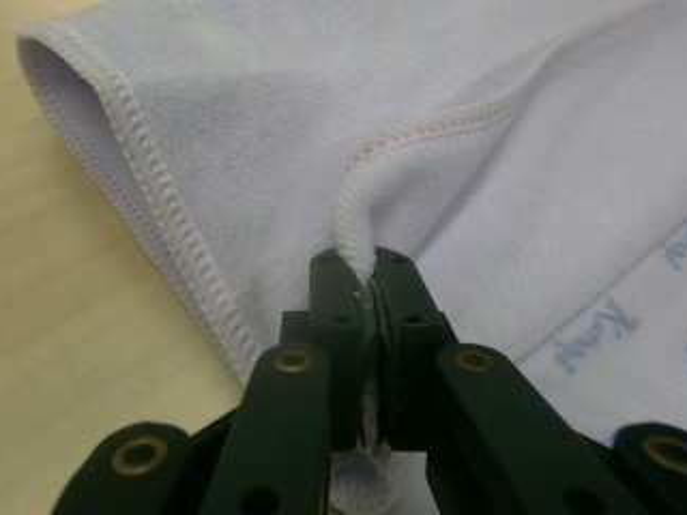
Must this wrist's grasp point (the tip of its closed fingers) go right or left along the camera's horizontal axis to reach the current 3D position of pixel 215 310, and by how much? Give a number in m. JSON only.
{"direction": "left", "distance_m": 0.028}

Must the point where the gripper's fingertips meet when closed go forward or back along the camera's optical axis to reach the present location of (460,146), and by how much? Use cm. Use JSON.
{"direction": "forward", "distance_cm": 3.1}

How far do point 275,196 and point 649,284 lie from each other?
12.4 cm

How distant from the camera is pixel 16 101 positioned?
0.437 ft

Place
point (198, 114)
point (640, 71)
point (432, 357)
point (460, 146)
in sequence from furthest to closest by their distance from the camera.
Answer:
1. point (640, 71)
2. point (460, 146)
3. point (198, 114)
4. point (432, 357)

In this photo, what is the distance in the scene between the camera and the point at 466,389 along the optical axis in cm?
6.5

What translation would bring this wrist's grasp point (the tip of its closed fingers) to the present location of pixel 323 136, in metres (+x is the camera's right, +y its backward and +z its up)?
(-0.008, -0.019, 0.042)

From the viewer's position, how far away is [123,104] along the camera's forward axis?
0.10m

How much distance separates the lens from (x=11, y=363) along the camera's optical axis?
0.10 meters

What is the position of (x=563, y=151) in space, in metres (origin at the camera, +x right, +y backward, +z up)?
(0.080, -0.175, 0.039)

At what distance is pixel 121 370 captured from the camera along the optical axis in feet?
0.34

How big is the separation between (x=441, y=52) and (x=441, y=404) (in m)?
0.15

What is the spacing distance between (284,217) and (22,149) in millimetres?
80

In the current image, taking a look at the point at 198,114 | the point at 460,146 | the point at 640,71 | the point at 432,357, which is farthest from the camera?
the point at 640,71

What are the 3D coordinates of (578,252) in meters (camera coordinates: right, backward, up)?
(0.072, -0.148, 0.002)

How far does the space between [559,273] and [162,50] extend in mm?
126

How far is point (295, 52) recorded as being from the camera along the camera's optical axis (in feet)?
0.49

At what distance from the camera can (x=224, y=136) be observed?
114mm

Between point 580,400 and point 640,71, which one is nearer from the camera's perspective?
point 580,400

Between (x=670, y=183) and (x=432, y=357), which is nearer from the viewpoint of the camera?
(x=432, y=357)

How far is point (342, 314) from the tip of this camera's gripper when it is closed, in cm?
3.3

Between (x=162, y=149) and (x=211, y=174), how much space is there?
0.01m

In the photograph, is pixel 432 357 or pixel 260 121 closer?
pixel 432 357

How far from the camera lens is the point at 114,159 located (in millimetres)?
106

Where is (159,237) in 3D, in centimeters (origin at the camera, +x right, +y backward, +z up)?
(-4.0, -9.9, 0.4)

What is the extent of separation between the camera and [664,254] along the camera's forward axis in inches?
6.55

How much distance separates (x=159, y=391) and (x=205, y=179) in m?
0.05
